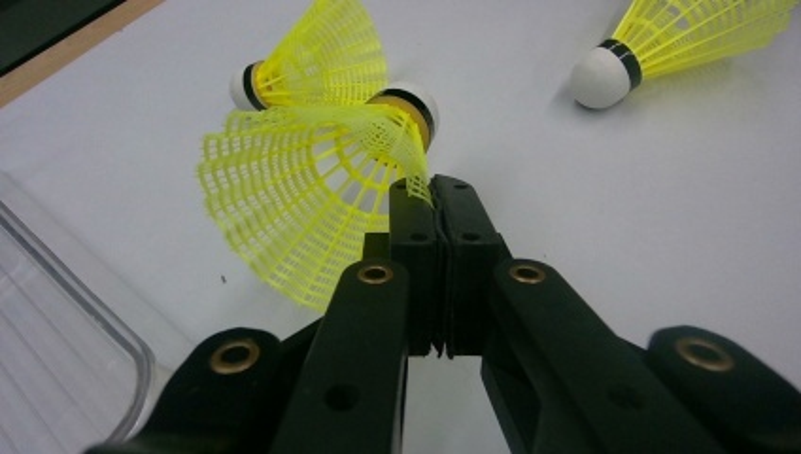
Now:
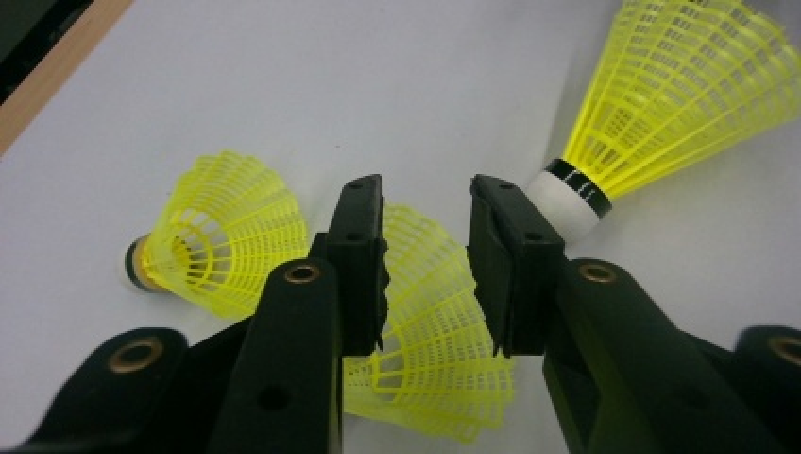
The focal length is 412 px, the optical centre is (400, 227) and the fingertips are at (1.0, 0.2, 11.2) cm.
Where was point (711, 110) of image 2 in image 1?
[731, 20]
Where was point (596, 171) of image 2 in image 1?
[639, 53]
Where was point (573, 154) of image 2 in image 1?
[624, 36]
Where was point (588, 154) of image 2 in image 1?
[636, 38]
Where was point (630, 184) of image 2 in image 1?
[661, 68]
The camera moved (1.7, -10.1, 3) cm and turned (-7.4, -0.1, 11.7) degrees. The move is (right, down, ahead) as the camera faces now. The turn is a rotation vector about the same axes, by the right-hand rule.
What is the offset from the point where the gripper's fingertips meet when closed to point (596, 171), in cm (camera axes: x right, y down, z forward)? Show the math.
Same point in image 1: (639, 53)
Lens distortion: small
Corrected for the turn = (639, 53) rotated by (7.4, 0.1, -11.7) degrees = (609, -64)
Parallax in y = -64 - 171 = -235 px
Pixels from centre = -64 - 227 = -291 px
Depth = (focal length * move down - pixels from centre * move ahead) / parallax = (412 * (-10.1) - (-291) * 3) / (-235) = (-4161.2 - (-873)) / (-235) = -3288.2 / (-235) = 14.0 cm
Right of the camera = (x - centre x) * depth / focal length = (596 - 400) * 14.0 / 412 = 6.7 cm
Down from the camera = (y - centre y) * depth / focal length = (171 - 227) * 14.0 / 412 = -1.9 cm
From the fingertips = (right, down, depth) - fingertips = (6.7, -1.9, 14.0) - (1.0, 0.2, 11.2) = (5.7, -2.1, 2.8) cm
Would the fingertips close on that exact spot? no
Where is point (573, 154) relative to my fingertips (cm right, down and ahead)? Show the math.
Same point in image 1: (624, 36)
Lens distortion: small
Corrected for the turn = (624, 36) rotated by (7.4, 0.1, -11.7) degrees = (590, -80)
Parallax in y = -80 - 154 = -234 px
Pixels from centre = -80 - 227 = -307 px
Depth = (focal length * move down - pixels from centre * move ahead) / parallax = (412 * (-10.1) - (-307) * 3) / (-234) = (-4161.2 - (-921)) / (-234) = -3240.2 / (-234) = 13.8 cm
Right of the camera = (x - centre x) * depth / focal length = (573 - 400) * 13.8 / 412 = 5.8 cm
Down from the camera = (y - centre y) * depth / focal length = (154 - 227) * 13.8 / 412 = -2.4 cm
From the fingertips = (right, down, depth) - fingertips = (5.8, -2.4, 13.8) - (1.0, 0.2, 11.2) = (4.8, -2.6, 2.6) cm
Would the fingertips close on that exact spot? no
